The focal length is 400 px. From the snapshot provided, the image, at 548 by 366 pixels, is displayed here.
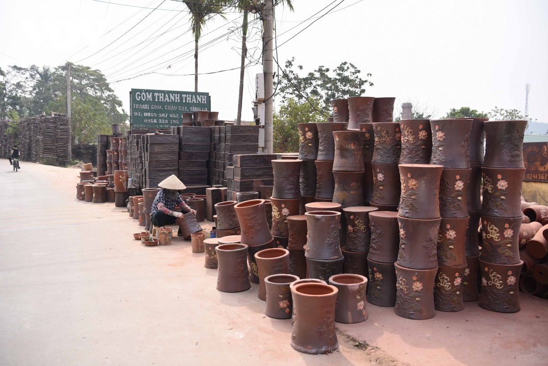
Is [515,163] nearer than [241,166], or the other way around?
[515,163]

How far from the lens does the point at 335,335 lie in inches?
141

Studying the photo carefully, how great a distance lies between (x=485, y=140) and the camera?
4.53 metres

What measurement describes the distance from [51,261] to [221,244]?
2.99 meters

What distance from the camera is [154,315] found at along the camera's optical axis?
427cm

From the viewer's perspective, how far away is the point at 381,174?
4.81 meters

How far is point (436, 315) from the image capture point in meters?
4.20

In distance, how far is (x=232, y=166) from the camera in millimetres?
9109

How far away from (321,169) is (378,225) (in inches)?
49.7

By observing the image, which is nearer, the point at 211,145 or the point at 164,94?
the point at 211,145

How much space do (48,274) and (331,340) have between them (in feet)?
14.2

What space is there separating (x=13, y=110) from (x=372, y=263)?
4230 cm

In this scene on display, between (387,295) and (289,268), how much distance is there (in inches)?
50.5

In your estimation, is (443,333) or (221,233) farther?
(221,233)

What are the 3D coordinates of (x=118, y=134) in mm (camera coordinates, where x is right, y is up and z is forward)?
(-6557, 2041, 16812)

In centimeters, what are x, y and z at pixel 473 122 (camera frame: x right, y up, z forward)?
(225, 68, 448)

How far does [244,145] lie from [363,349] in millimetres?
6879

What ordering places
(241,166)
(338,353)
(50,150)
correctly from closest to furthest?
1. (338,353)
2. (241,166)
3. (50,150)

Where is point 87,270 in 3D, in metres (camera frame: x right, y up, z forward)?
(-2.74, -1.29, 5.86)

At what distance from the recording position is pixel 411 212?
4137 mm

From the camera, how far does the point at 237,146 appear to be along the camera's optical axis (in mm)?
9727

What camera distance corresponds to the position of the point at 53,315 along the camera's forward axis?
4.25 m

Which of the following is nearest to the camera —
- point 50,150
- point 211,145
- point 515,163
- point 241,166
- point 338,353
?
point 338,353
